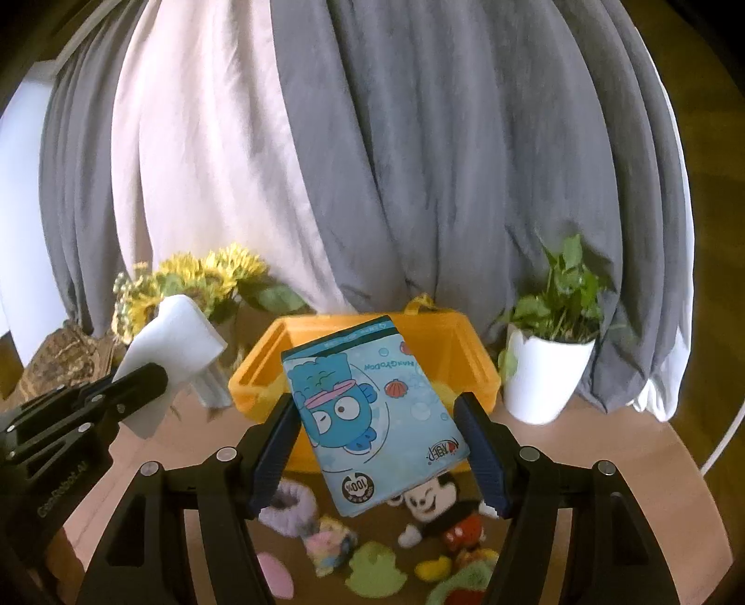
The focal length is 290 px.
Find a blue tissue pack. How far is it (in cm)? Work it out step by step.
Position in the image: (368, 414)
Endpoints: (308, 439), (429, 381)
Size in the image = √((429 - 308)² + (439 - 381)²) = 134 px
Physical size ≈ 4.8 cm
Distance from the camera = focal length · physical size / size in the image = 290 · 4.8 / 134 = 10.4 cm
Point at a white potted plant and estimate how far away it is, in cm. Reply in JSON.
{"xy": [543, 373], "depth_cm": 32.9}
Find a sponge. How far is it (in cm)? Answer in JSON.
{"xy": [172, 331], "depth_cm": 13.5}
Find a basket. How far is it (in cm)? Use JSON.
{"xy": [261, 368], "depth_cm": 33.5}
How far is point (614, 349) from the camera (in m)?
0.367
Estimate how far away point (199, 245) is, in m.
0.456
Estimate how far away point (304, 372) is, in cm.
11.0
